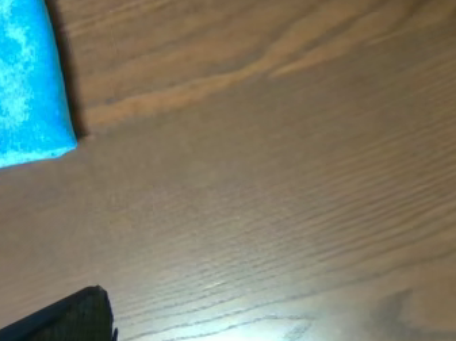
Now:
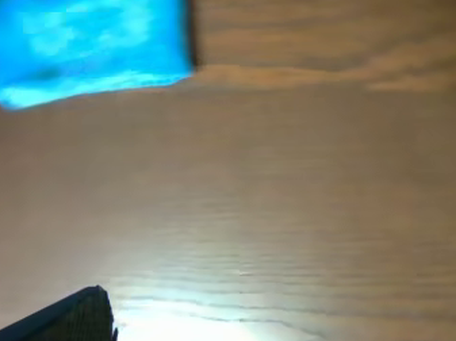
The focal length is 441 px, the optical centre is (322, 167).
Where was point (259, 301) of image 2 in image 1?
[240, 304]
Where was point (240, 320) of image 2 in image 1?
[229, 327]
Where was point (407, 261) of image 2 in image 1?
[365, 223]
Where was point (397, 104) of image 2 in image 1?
[308, 81]
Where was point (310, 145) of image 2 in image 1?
[240, 145]
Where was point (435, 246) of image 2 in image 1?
[385, 201]
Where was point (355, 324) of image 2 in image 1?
[335, 296]
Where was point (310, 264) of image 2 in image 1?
[276, 255]
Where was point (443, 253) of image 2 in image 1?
[394, 204]
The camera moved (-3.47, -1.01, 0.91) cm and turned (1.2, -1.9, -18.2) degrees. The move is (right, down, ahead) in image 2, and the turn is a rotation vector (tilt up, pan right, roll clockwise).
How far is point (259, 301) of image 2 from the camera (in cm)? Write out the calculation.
Match in image 1: (240, 304)
Lens distortion: small
Corrected for the turn = (240, 304) rotated by (-1.2, 1.9, 18.2) degrees = (214, 283)
Shift in x = 214 - 259 = -45 px
Pixels from centre = 214 - 322 = -108 px
Depth = (focal length * move right - pixels from centre * move ahead) / shift = (441 * (-3.47) - (-108) * 0.91) / (-45) = (-1530.27 - (-98.28)) / (-45) = -1431.99 / (-45) = 31.8 cm
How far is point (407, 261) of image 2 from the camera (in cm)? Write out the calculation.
Match in image 1: (365, 223)
Lens distortion: small
Corrected for the turn = (365, 223) rotated by (-1.2, 1.9, 18.2) degrees = (358, 245)
Shift in x = 358 - 407 = -49 px
Pixels from centre = 358 - 322 = 36 px
Depth = (focal length * move right - pixels from centre * move ahead) / shift = (441 * (-3.47) - 36 * 0.91) / (-49) = (-1530.27 - 32.76) / (-49) = -1563.03 / (-49) = 31.9 cm
